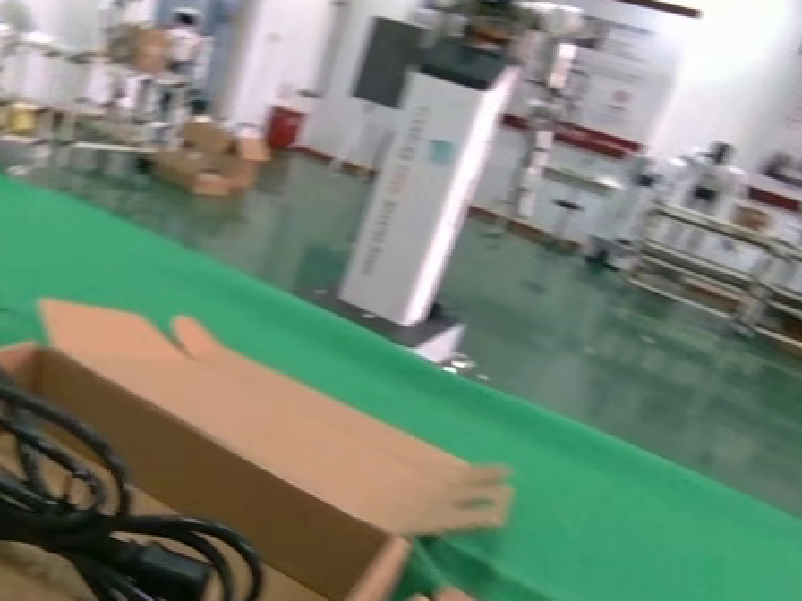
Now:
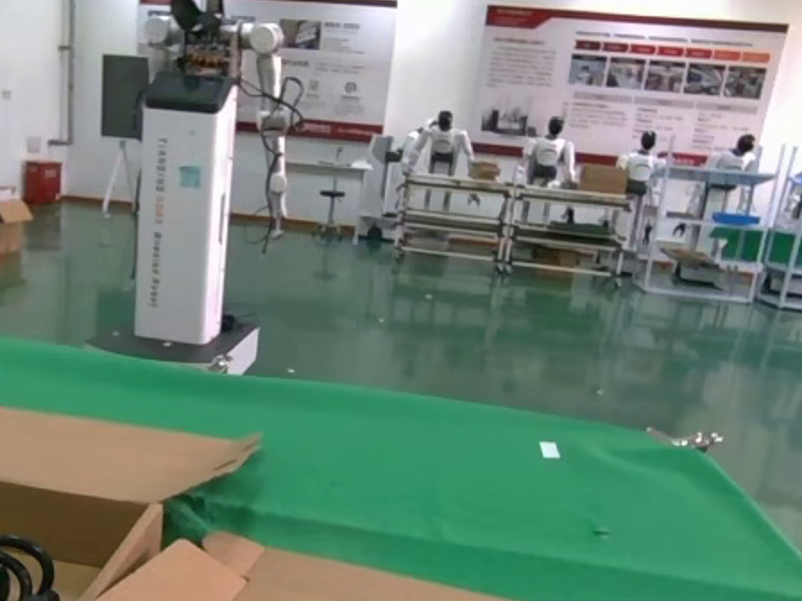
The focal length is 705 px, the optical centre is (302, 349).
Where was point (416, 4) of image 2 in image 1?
[724, 18]
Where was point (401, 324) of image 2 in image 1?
[604, 360]
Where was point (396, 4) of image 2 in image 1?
[700, 15]
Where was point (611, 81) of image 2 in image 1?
out of view
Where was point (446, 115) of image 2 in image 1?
[722, 148]
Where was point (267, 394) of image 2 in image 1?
[506, 414]
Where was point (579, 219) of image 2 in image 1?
out of view
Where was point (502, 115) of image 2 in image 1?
[793, 161]
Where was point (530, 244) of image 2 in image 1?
[783, 312]
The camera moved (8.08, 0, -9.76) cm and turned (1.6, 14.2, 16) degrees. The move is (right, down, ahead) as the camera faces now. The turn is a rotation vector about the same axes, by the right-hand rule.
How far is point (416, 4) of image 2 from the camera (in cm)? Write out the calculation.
Same point in image 1: (724, 18)
Lens distortion: small
Corrected for the turn = (724, 18) rotated by (-1.6, -14.2, -16) degrees = (422, 0)
Parallax in x = 422 − 416 = 6 px, too small to triangulate
Depth by eye ≈ 609.7 cm
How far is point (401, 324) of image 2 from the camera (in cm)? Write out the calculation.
Same point in image 1: (604, 360)
Lens distortion: small
Corrected for the turn = (604, 360) rotated by (-1.6, -14.2, -16) degrees = (410, 323)
Parallax in x = 410 − 401 = 9 px, too small to triangulate
Depth by eye ≈ 418.1 cm
